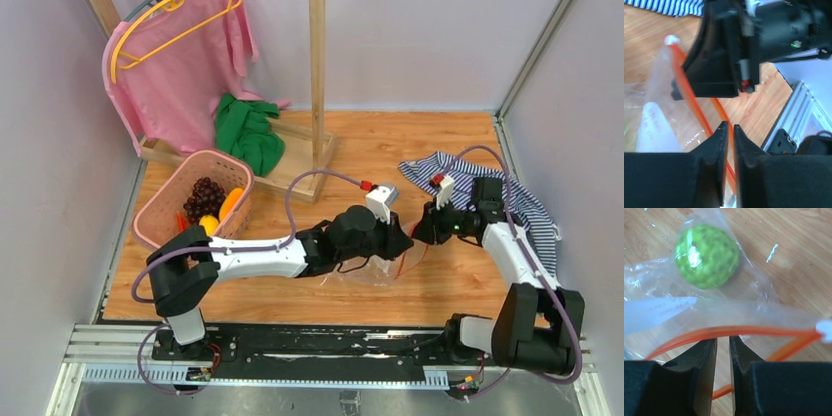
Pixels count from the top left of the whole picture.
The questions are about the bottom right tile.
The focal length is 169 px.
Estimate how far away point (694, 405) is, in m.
0.07
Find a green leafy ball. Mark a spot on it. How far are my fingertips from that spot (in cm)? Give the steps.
Where the fingertips would meet: at (722, 333), depth ≈ 14.9 cm
Green leafy ball: at (707, 255), depth ≈ 18.5 cm
Forward = object depth - fingertip depth = 18.5 - 14.9 = 3.6 cm
Right of the fingertips ≈ -1.9 cm
Down from the fingertips ≈ -8.0 cm
Total distance = √(forward² + right² + down²) = √(3.6² + (-1.9)² + (-8.0)²) = 9.0 cm
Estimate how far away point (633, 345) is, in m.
0.31
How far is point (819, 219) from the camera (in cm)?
20.1
